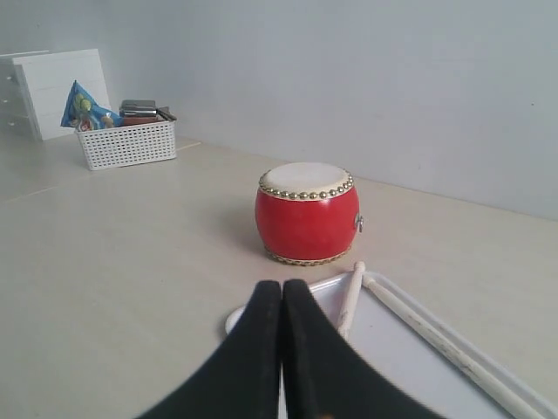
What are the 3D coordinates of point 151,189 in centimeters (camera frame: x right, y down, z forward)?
(-25.0, -0.5, 85.2)

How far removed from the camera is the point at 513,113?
2.020 ft

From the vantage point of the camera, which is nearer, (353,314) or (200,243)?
(353,314)

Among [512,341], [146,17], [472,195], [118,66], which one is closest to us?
[512,341]

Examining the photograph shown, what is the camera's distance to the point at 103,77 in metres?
1.42

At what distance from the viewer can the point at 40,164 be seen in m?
1.08

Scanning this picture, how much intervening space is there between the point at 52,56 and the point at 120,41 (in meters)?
0.22

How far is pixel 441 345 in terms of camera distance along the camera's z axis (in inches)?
15.78

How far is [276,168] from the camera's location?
0.59 m

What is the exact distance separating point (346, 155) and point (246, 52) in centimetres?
32.1

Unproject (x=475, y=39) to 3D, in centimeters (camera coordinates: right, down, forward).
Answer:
(28.1, -21.7, 61.6)

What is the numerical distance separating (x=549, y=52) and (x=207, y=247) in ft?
1.72

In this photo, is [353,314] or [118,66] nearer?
[353,314]

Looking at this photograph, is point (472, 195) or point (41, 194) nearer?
point (472, 195)

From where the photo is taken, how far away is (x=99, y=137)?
0.97 metres

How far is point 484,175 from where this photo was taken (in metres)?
0.68

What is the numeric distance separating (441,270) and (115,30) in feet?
3.77

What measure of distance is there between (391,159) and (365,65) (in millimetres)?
172

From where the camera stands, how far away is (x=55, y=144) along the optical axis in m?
1.26

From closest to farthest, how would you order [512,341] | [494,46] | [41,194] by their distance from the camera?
[512,341] → [494,46] → [41,194]

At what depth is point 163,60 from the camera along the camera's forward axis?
3.791 feet

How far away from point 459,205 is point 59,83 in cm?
120.6

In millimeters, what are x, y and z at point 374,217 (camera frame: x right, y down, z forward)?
(152, 39, 673)
